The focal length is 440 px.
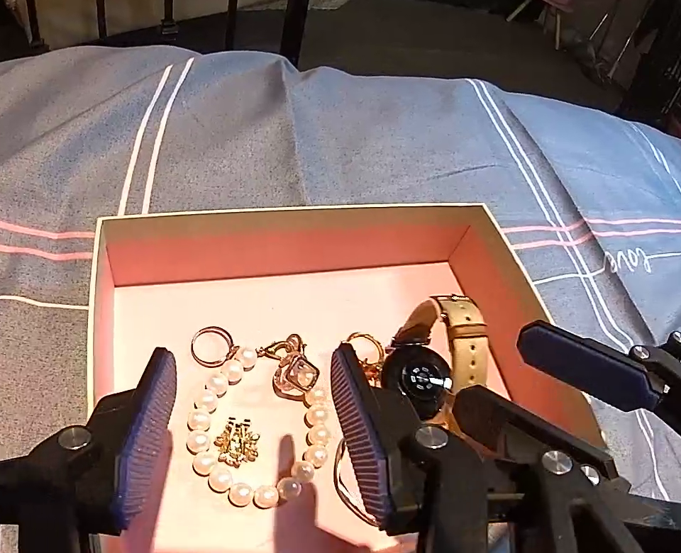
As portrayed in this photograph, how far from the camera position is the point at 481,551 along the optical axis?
5.6 cm

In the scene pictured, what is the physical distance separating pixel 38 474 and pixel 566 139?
1.575 ft

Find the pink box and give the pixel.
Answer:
(490,233)

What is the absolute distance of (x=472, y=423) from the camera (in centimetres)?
12.2

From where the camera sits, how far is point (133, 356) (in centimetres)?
17.6

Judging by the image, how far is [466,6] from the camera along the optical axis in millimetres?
2256

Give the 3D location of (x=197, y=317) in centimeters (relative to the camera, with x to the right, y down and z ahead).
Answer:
(-6.7, 2.0, 19.7)

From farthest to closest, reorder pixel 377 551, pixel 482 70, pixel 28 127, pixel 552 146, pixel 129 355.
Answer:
1. pixel 482 70
2. pixel 552 146
3. pixel 28 127
4. pixel 129 355
5. pixel 377 551

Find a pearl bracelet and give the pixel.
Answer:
[256, 418]

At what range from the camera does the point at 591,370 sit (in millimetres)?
132

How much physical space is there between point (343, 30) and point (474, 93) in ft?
4.829

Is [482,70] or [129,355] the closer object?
[129,355]

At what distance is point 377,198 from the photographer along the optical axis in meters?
0.279

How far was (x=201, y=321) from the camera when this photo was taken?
0.643 ft

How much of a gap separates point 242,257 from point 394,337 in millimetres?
85

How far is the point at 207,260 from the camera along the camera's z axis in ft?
0.645

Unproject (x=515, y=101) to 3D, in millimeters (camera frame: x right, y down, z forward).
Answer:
(193, -178, 411)

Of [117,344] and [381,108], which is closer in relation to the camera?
[117,344]

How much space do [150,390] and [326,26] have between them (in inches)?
72.04
